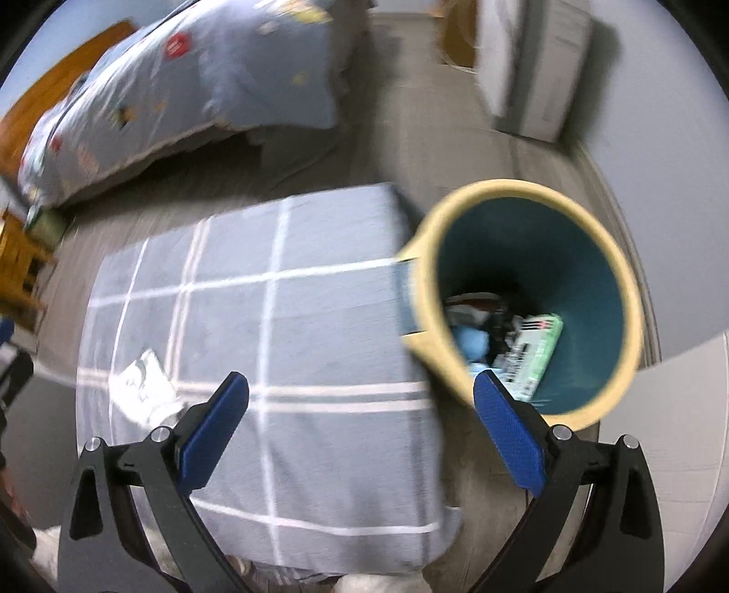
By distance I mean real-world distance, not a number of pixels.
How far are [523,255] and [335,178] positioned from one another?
1.611ft

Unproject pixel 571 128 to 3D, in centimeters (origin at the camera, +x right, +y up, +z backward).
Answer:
(68.4, 55.0, -58.5)

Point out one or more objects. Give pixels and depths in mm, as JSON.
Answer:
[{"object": "green packet", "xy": [534, 351], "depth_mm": 332}]

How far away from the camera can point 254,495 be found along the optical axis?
19.6 centimetres

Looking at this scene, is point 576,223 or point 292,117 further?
point 292,117

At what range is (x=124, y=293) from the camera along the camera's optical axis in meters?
0.31

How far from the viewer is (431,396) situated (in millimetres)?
220

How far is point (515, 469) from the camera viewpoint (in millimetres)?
65

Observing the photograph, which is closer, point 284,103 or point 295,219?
point 295,219

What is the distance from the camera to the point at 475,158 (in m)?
0.64

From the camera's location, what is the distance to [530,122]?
2.047 ft

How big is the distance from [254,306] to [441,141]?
2.291ft

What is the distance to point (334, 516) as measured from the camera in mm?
183

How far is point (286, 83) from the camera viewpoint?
414 mm

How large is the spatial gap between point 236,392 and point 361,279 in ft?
0.62

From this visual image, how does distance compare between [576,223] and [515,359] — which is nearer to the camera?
[576,223]

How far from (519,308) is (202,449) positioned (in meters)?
0.45

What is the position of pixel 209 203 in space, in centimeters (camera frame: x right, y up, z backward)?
(-42.9, 27.0, -68.2)
